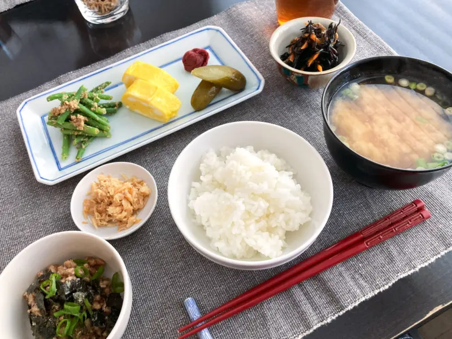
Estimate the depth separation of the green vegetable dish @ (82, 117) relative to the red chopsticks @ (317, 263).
3.2 inches.

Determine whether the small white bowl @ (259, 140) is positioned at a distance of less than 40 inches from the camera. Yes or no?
Yes.

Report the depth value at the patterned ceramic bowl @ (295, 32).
18.5 inches.

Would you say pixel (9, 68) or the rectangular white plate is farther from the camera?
Pixel (9, 68).

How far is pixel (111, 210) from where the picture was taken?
15.4 inches.

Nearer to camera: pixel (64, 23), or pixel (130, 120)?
Pixel (130, 120).

